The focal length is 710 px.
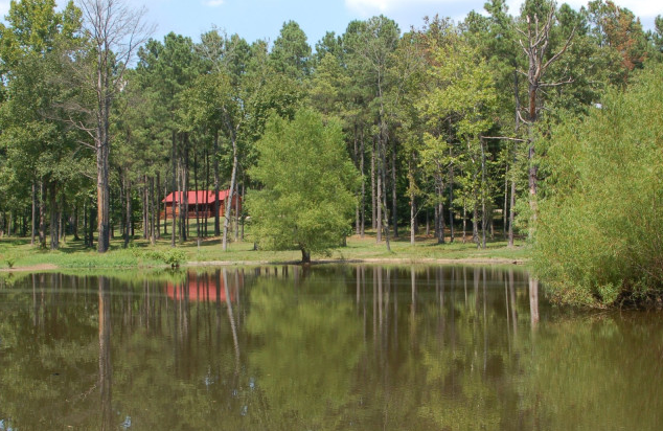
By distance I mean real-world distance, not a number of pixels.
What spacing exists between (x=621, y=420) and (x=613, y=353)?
4.53m

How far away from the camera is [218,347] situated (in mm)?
14609

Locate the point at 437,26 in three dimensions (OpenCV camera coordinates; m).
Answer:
(8.02, -14.25, 53.70)

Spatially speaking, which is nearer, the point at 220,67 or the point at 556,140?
the point at 556,140

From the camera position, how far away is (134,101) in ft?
157

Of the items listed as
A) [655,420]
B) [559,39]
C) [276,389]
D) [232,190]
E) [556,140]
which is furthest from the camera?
[232,190]

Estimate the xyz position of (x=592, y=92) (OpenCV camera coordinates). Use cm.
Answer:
(1678, -790, 4552)

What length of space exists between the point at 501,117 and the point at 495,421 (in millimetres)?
43011

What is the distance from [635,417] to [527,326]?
294 inches

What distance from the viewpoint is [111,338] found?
1586cm

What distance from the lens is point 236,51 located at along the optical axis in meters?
72.9

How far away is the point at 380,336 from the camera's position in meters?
15.7

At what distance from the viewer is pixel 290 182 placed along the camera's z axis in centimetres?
4068

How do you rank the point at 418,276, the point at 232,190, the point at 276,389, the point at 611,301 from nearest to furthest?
the point at 276,389
the point at 611,301
the point at 418,276
the point at 232,190

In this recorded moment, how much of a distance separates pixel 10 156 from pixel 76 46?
952 centimetres

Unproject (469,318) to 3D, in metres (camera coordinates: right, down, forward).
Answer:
(3.52, 2.63, 18.20)

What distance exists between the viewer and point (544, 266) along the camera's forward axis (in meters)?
19.8

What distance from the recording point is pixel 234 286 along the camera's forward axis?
1086 inches

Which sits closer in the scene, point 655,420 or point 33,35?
point 655,420

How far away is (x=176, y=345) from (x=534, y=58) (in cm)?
2343

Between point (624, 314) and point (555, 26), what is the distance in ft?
102

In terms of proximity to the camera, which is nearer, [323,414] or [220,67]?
[323,414]

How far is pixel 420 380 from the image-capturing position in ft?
37.7
